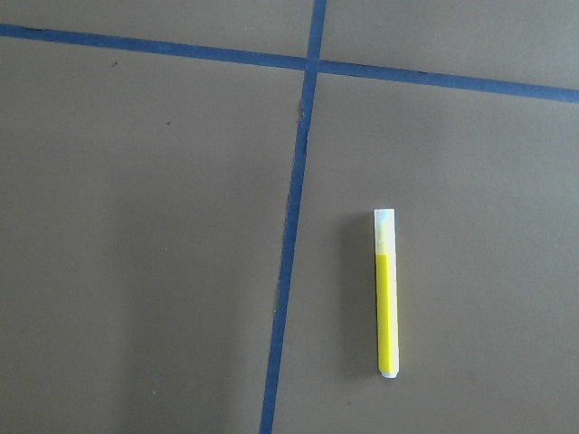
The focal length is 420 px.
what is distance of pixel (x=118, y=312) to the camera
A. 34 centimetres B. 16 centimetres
A
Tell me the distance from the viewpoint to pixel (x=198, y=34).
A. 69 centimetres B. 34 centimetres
B
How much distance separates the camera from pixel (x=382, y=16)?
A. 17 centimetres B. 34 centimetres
B
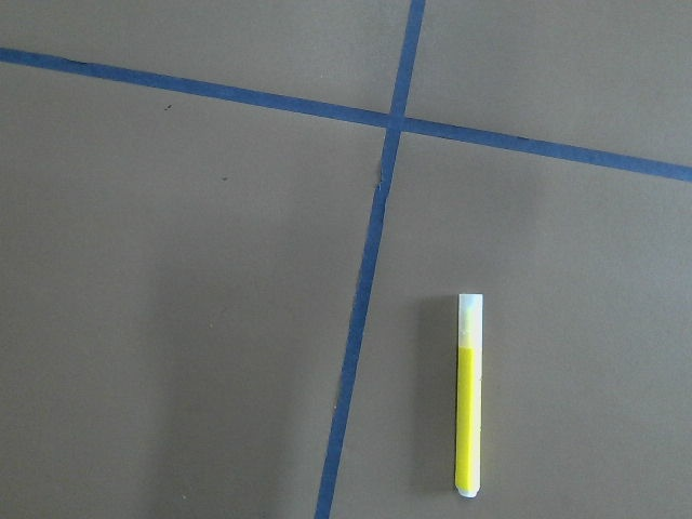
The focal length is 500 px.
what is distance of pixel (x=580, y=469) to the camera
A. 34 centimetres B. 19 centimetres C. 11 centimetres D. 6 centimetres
A
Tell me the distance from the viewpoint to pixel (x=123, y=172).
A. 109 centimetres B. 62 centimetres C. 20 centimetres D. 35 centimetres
D
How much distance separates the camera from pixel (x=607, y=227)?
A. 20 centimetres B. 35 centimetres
B
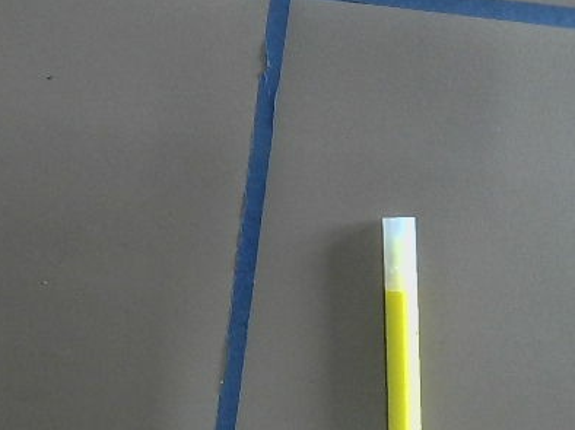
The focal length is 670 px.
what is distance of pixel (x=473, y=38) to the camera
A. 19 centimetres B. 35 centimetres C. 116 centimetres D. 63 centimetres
B
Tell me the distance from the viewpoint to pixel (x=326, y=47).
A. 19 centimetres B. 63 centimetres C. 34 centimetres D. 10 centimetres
C
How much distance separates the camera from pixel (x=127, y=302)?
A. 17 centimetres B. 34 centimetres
B
